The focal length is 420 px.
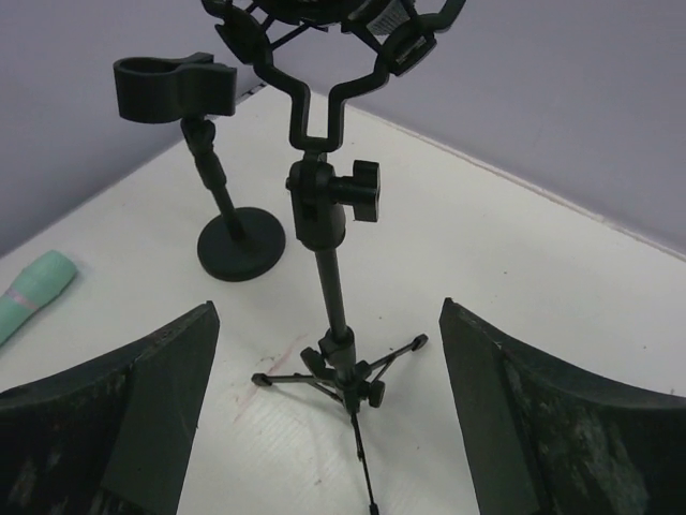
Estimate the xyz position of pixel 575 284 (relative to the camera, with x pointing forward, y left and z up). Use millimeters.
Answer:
(470, -258, -28)

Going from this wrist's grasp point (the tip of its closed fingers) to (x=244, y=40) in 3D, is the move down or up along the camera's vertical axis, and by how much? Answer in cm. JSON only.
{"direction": "up", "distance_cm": 9.9}

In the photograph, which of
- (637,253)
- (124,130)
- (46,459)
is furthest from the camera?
(124,130)

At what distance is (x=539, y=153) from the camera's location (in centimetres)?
53.5

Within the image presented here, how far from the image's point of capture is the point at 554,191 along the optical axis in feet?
1.821

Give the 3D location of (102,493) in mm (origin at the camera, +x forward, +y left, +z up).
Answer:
(79, 46, -44)

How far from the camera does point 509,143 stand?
1.823ft

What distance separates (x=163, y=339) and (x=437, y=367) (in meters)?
0.356

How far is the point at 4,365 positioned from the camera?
455 millimetres

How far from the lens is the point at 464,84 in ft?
1.775

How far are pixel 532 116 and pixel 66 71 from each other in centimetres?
60.0

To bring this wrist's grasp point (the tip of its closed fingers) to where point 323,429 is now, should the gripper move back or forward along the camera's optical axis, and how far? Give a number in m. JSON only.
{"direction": "forward", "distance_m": 0.246}

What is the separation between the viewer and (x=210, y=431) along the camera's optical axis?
400 mm

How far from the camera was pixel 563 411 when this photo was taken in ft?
0.222

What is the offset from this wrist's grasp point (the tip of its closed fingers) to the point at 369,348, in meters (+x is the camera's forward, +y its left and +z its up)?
(0.292, -0.030, -0.073)

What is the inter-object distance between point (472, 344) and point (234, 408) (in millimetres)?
353

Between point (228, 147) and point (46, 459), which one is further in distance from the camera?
point (228, 147)

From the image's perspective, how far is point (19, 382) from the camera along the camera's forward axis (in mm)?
442

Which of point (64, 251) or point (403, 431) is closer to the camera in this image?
point (403, 431)

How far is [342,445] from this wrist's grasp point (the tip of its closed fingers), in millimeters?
281

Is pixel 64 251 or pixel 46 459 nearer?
pixel 46 459

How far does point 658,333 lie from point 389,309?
27.8 centimetres

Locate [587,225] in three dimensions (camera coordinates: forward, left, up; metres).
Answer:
(0.519, -0.301, 0.042)

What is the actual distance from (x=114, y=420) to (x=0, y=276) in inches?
23.43

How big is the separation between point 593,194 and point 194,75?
47.6cm

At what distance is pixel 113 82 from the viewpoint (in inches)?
23.53

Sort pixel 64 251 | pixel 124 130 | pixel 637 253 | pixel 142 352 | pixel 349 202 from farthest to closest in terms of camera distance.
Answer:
pixel 124 130 > pixel 64 251 > pixel 637 253 > pixel 349 202 > pixel 142 352
